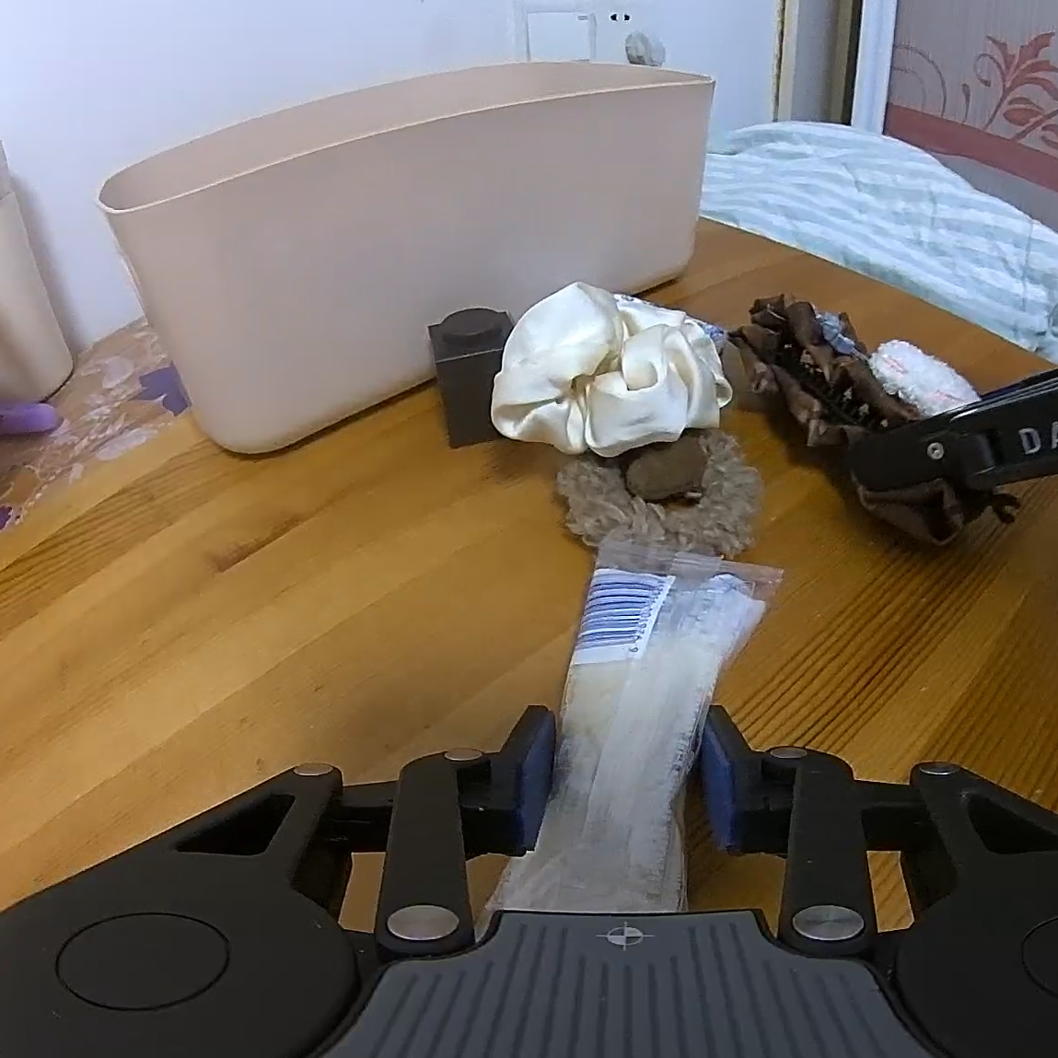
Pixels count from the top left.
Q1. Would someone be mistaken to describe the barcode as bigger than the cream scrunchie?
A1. yes

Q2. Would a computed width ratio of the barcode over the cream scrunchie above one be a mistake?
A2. yes

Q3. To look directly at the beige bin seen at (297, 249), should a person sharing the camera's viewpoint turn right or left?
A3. left

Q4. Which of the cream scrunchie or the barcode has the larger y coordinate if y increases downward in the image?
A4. the barcode

